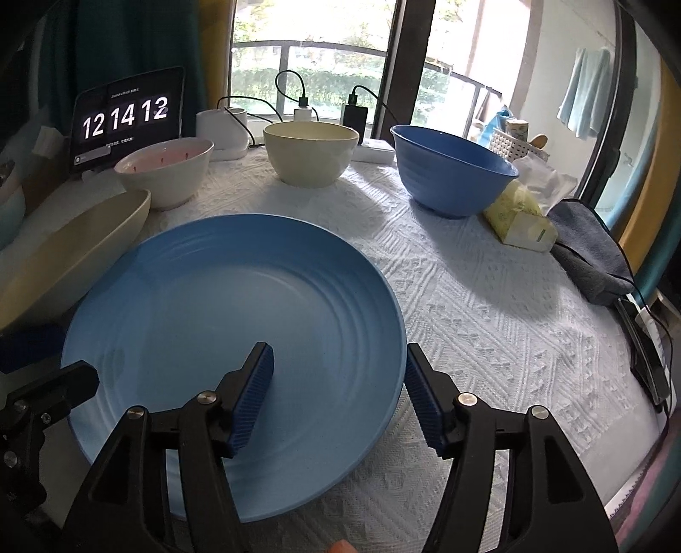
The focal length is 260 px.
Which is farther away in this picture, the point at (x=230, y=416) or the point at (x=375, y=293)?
point at (x=375, y=293)
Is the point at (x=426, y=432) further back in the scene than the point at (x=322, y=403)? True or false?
false
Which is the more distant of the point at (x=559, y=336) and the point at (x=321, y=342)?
point at (x=559, y=336)
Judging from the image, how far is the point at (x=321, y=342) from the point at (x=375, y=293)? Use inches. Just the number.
1.6
